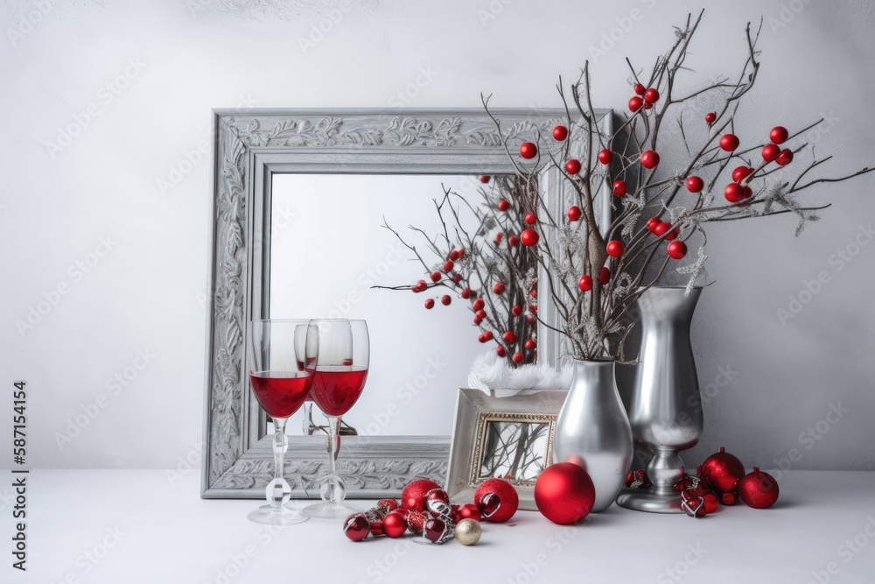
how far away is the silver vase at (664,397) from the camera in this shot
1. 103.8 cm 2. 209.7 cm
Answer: 1
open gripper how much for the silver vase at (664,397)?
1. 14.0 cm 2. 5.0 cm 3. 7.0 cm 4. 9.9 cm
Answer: 3
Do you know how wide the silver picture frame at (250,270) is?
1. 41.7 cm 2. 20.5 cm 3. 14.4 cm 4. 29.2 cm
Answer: 1
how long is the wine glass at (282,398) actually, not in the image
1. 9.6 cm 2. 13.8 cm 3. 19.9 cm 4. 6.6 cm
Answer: 3
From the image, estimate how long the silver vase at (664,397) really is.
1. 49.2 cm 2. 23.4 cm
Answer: 2
